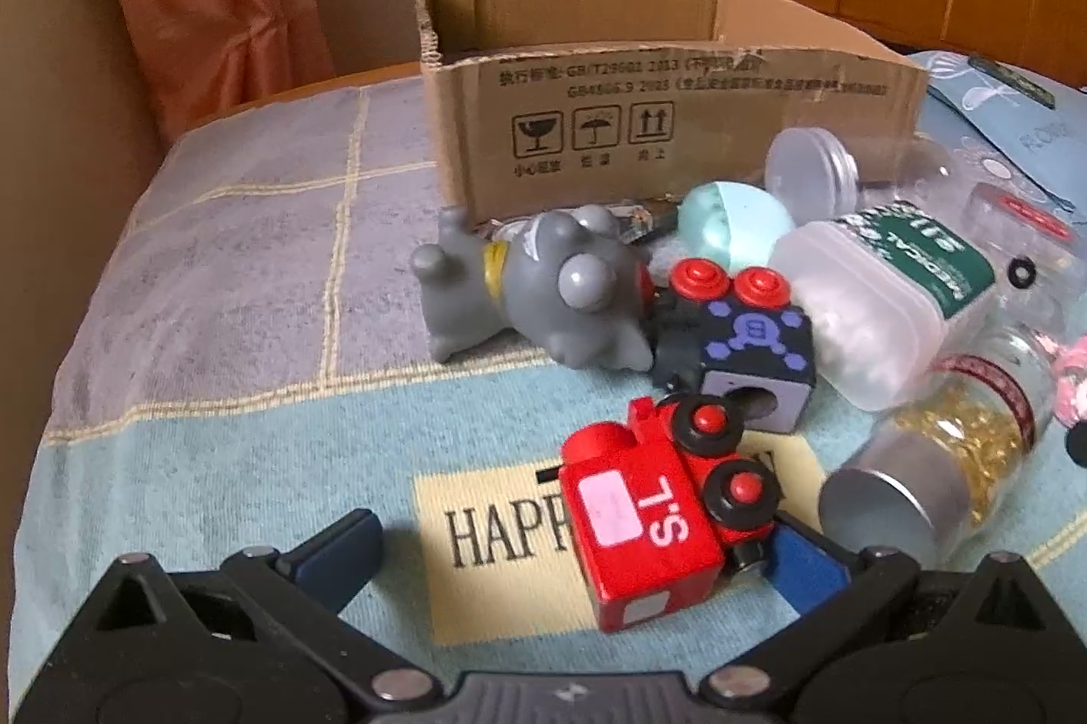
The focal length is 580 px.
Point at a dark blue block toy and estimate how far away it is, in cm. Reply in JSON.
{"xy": [740, 344], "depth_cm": 16.1}
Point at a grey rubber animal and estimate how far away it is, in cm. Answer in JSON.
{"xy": [532, 294], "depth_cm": 16.3}
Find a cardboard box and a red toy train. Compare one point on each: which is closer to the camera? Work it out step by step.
Cardboard box: pixel (655, 94), depth ≈ 21.0 cm
Red toy train: pixel (659, 513), depth ≈ 12.6 cm
Compare the depths: 12.6 < 21.0
Closer: red toy train
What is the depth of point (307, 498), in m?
0.156
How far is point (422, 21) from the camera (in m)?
0.252
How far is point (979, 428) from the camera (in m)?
0.121
